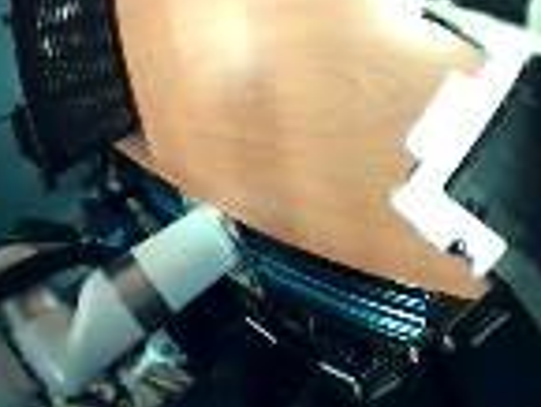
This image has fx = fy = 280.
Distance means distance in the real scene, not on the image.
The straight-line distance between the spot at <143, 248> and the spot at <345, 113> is thirty-three centimetres.
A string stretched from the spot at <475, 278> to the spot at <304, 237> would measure thirteen centimetres.
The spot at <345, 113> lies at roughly fourteen centimetres from the camera.
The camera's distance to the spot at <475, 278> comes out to fourteen centimetres.
